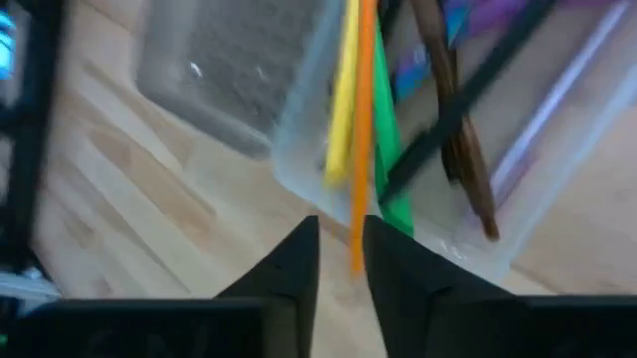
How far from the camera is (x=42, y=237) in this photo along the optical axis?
47.1 cm

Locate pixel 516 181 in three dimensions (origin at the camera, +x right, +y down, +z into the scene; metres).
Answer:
(0.098, 0.001, 0.158)

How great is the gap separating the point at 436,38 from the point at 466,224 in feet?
0.32

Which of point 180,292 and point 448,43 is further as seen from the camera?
point 180,292

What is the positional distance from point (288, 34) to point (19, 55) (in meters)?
0.40

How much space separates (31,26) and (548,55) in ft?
1.73

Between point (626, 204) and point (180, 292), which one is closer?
point (626, 204)

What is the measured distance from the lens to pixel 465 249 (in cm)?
17.2

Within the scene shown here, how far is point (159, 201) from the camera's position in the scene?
315mm

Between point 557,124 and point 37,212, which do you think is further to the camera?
point 37,212

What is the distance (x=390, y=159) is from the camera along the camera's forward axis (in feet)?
0.53

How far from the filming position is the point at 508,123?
158 millimetres

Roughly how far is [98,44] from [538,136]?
0.43 m

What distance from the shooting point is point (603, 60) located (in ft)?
0.46

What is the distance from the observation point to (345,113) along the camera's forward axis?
0.17 meters

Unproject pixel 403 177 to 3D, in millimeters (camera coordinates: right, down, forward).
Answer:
(41, -1, 155)

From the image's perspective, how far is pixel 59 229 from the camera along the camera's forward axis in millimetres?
441

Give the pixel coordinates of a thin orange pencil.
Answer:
[361, 118]
